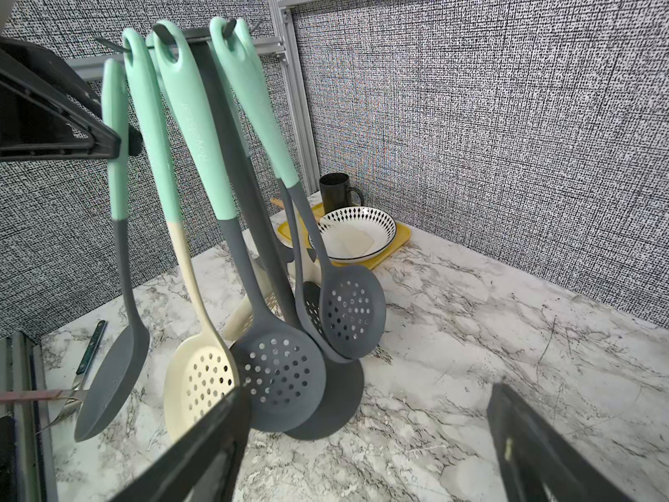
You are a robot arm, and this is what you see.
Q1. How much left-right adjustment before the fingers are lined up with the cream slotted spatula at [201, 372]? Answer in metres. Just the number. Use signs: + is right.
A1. -0.165

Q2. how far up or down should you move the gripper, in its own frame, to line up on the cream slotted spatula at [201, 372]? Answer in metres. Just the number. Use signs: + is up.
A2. -0.136

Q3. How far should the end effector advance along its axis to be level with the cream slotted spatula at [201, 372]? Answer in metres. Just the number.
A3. 0.126

